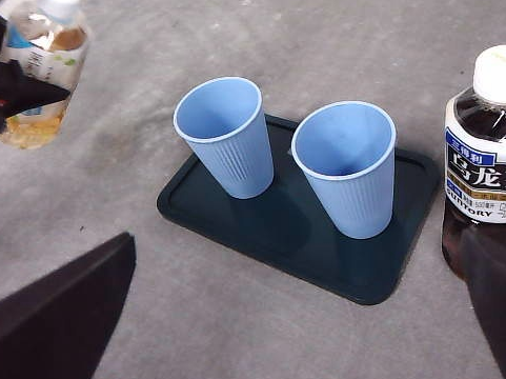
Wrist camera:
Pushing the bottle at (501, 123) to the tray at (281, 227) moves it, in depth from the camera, farther
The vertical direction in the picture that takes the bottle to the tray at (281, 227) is down.
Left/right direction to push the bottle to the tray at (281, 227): left.
